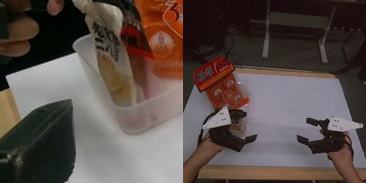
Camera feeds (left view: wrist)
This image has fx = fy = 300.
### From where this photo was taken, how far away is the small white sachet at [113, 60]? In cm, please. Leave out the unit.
34.4

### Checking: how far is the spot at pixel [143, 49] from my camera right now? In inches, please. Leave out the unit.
13.2

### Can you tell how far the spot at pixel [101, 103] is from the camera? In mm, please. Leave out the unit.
443

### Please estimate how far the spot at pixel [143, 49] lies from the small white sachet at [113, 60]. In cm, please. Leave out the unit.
3.7

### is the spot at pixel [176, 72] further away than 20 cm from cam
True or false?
True

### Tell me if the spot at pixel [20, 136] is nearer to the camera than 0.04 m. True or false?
False

